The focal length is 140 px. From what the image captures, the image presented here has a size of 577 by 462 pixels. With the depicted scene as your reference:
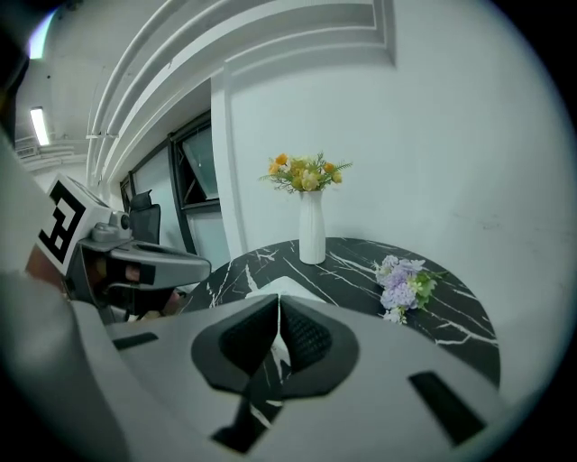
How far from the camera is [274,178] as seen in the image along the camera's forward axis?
1.347 feet

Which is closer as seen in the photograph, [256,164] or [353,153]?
[353,153]

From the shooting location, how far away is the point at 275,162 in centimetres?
38.3

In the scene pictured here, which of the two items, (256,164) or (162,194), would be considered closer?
(256,164)

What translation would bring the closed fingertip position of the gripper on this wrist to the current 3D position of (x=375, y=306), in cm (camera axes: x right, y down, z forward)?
(20.9, 11.3, 13.6)

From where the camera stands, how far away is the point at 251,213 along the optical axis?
78.5 centimetres

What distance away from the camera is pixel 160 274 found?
0.100 meters

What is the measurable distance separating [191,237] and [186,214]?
0.289 m

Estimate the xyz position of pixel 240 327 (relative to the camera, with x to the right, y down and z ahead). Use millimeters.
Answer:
(-23, 51, 62)

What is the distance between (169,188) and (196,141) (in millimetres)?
689

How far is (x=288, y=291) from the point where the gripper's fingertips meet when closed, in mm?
176

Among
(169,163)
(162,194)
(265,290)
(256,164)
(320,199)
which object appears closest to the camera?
(265,290)

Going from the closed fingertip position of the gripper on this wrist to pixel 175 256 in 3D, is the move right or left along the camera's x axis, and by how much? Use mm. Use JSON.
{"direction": "left", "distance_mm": 110}

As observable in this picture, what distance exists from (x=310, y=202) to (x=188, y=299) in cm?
45.1

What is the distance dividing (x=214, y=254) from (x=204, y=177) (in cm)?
86.6

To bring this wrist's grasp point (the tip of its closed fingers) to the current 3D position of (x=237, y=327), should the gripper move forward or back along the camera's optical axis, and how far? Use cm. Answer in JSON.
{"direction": "back", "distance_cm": 4.6}

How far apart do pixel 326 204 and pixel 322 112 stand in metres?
0.450

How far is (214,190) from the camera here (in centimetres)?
132.1

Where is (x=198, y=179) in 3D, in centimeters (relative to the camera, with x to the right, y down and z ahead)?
(-94.6, -57.6, 133.0)

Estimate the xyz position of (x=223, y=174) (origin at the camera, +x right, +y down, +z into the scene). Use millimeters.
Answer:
(-346, -322, 714)

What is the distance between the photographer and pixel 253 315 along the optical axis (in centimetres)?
7.7

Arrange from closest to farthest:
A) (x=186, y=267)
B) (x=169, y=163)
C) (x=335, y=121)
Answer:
(x=186, y=267) → (x=335, y=121) → (x=169, y=163)

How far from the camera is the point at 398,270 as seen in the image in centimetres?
24.2

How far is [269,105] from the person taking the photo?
564 mm

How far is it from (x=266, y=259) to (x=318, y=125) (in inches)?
25.50

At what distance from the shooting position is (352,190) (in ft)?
1.913

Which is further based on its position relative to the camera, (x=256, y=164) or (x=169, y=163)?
(x=169, y=163)
